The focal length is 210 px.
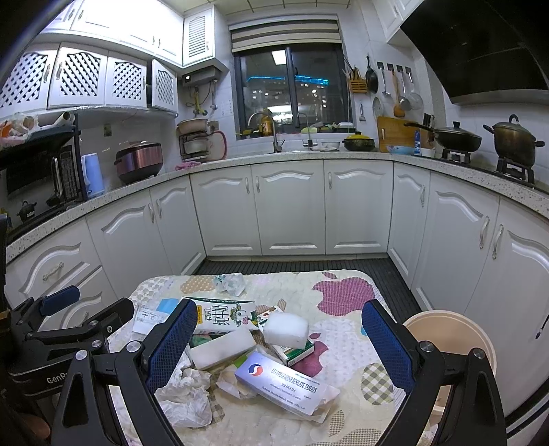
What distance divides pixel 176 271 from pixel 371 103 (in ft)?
6.615

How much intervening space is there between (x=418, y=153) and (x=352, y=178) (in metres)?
0.549

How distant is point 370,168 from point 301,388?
1310mm

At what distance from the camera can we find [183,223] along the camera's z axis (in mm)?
1312

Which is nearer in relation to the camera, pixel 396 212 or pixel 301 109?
pixel 396 212

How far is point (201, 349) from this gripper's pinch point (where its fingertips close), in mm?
177

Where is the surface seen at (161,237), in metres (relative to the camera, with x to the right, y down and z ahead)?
(-0.650, -0.037, 1.079)

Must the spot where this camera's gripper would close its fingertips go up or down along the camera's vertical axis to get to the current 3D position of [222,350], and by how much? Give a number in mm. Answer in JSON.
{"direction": "down", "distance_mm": 101}

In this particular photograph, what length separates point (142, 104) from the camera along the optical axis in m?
0.943

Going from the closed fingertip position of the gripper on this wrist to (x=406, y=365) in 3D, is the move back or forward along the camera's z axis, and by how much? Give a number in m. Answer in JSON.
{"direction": "back", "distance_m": 0.069}

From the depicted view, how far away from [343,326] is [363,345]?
0.054 metres

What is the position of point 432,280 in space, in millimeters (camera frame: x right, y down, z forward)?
(718, 169, 770)

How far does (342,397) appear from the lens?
0.210m

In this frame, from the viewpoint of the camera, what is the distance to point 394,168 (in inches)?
44.71

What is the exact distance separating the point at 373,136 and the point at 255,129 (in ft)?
3.442

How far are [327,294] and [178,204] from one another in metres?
1.169

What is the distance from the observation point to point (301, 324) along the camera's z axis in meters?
0.272

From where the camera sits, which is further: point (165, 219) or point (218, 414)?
point (165, 219)

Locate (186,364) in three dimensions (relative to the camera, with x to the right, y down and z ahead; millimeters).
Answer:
(-126, 168, 243)

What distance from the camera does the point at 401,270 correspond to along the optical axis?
1134mm

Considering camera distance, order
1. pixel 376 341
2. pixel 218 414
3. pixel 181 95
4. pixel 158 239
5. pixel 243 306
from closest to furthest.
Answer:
pixel 376 341 → pixel 218 414 → pixel 243 306 → pixel 158 239 → pixel 181 95

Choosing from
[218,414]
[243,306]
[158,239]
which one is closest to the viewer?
[218,414]

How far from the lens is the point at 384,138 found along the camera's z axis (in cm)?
125.1

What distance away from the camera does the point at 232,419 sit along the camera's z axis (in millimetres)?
194

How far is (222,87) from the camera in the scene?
1.519 m

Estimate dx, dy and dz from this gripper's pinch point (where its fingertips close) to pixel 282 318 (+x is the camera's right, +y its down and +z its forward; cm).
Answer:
(0.7, 6.8, 15.4)

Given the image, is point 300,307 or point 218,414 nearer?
point 218,414
